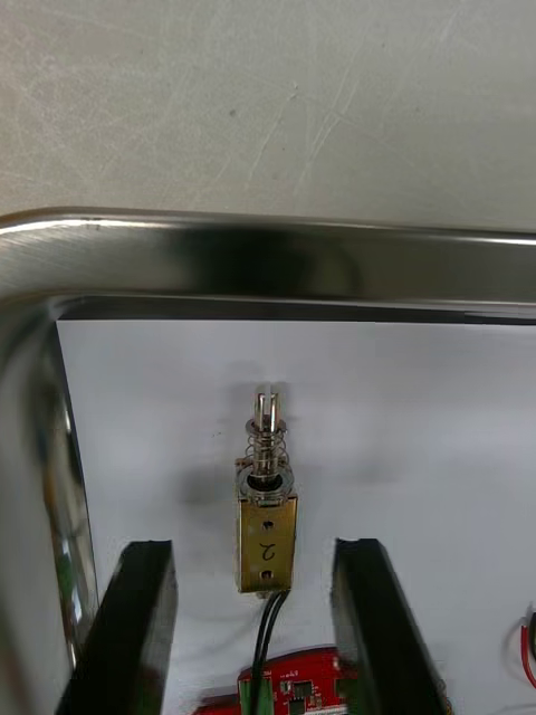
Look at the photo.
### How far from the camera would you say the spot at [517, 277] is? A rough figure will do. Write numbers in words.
Seven centimetres.

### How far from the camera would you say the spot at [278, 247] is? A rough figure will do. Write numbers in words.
Six centimetres.

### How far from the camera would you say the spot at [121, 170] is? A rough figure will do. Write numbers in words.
Nine centimetres.

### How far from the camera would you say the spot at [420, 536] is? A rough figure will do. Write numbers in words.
Thirteen centimetres.

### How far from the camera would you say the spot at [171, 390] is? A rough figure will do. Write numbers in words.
Ten centimetres.

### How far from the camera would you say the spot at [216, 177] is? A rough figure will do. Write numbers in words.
Nine centimetres.

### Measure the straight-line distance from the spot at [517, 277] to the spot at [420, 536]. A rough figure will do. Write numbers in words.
Nine centimetres.

